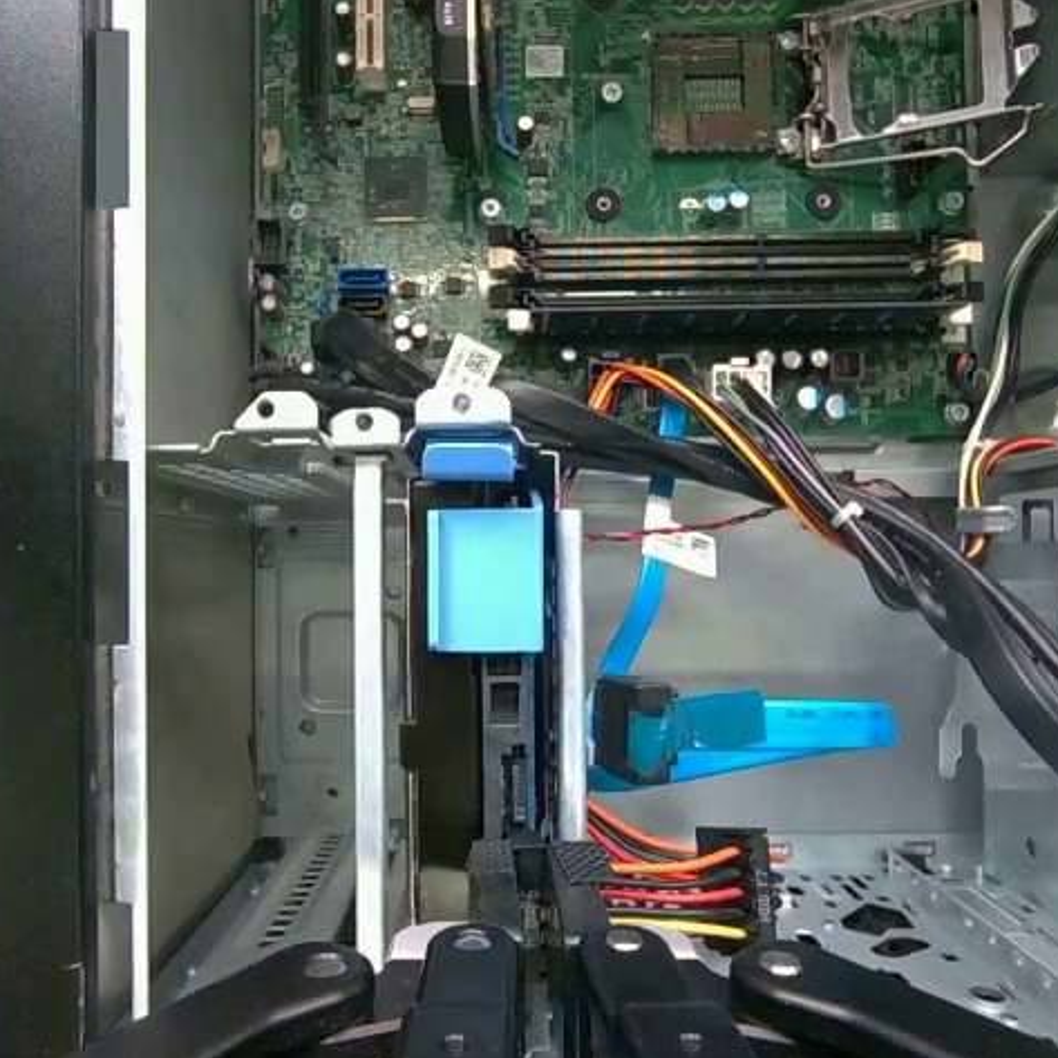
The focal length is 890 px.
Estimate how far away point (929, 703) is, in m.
0.314
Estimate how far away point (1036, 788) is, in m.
0.254
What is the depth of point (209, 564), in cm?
26.3
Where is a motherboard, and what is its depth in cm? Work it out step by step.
Location: (553, 180)
Edge pixels: (261, 208), (970, 221)
Size in the image = sqrt((970 - 261)^2 + (221 - 208)^2) = 709 px
Physical size: about 24.2 cm
Depth = focal length * physical size / size in the image = 890 * 24.2 / 709 = 30.4 cm
